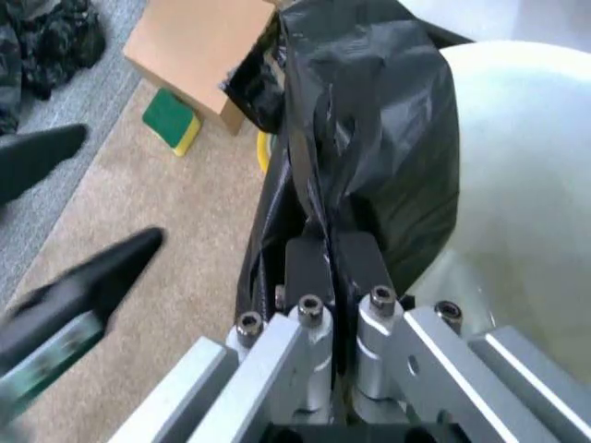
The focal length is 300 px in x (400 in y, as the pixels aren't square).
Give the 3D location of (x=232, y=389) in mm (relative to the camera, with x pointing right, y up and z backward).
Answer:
(-13, -27, -65)

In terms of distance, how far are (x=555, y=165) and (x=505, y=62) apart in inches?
2.83

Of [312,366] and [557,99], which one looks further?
[557,99]

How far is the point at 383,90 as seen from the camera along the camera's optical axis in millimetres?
127

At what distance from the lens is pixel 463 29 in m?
0.353

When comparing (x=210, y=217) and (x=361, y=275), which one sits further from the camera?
(x=210, y=217)

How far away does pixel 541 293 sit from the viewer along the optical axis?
0.260 metres

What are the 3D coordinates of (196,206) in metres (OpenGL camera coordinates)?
(-0.175, 0.024, -0.546)

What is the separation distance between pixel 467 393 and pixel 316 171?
7.5 cm

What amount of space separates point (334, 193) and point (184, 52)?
539mm

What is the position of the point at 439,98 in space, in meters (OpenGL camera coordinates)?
(0.061, 0.040, -0.126)

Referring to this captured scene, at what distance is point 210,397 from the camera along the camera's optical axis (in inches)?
2.80

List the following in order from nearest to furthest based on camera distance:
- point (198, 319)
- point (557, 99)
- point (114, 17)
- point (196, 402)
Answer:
point (196, 402)
point (557, 99)
point (198, 319)
point (114, 17)

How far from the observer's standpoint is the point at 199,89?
530 millimetres

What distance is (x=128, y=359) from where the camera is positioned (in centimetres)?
51.2

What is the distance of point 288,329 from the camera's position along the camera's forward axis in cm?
7.9

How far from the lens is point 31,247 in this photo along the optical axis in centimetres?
64.1

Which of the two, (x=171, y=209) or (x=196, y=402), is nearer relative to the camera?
(x=196, y=402)

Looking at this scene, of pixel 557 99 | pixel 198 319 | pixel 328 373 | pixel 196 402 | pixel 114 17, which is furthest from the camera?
pixel 114 17

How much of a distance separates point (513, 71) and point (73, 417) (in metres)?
0.695

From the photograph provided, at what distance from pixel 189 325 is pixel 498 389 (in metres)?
0.492

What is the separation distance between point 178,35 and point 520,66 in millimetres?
559

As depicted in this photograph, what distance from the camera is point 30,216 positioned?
663mm
